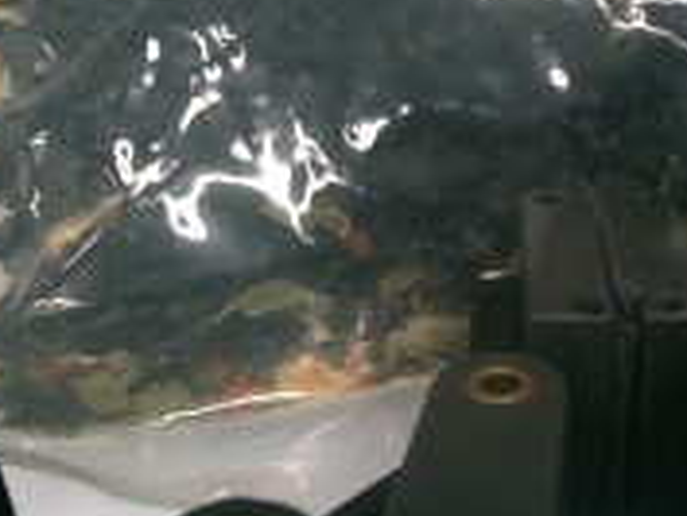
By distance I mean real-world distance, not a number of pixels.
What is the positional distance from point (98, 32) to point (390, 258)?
52 millimetres

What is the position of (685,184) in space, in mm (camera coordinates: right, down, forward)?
(36, -8, 84)

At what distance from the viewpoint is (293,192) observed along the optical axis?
0.337 ft

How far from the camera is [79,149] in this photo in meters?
0.113

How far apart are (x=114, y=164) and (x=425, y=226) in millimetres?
43

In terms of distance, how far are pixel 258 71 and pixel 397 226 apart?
28mm

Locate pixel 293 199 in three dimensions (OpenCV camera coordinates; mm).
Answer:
(-5, -7, 103)

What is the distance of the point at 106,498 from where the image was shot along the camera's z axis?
0.108 m

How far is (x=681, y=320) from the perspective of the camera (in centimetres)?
6.8

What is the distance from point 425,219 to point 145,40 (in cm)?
4.6

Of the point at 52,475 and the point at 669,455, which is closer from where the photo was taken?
the point at 669,455

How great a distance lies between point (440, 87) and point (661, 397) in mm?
46

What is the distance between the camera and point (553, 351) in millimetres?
71

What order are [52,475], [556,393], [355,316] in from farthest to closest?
[52,475] > [355,316] > [556,393]

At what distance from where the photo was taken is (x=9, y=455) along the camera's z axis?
0.118m

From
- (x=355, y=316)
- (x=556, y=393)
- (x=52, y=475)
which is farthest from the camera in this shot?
(x=52, y=475)

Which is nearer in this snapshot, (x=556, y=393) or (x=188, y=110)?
(x=556, y=393)

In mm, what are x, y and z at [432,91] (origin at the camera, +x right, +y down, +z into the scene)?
(11, -20, 99)

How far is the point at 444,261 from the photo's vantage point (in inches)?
3.54

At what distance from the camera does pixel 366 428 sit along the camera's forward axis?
3.87 inches

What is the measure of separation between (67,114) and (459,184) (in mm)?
54

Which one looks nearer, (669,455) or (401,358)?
(669,455)

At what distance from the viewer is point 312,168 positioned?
102mm
